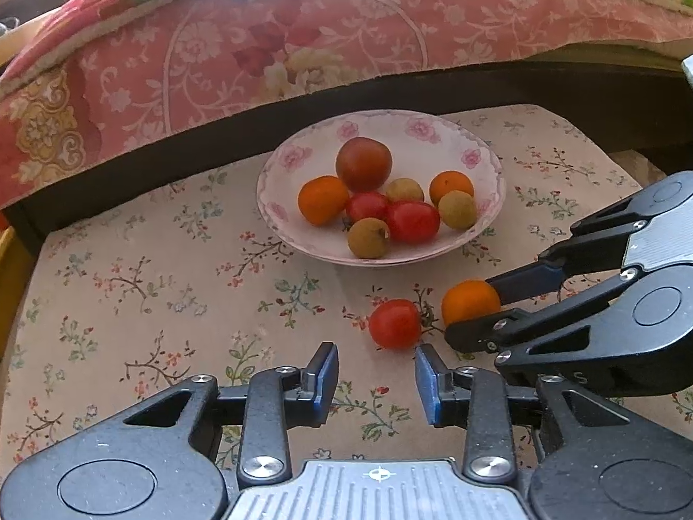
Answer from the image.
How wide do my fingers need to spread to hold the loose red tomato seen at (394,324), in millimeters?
30 mm.
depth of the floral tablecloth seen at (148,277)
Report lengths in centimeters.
26.0 cm.
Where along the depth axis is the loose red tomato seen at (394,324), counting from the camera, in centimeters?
20.8 cm.
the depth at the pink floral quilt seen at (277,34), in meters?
0.286 m.
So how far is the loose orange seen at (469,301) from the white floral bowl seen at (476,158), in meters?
0.139 m.
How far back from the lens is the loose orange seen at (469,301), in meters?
0.210 m.
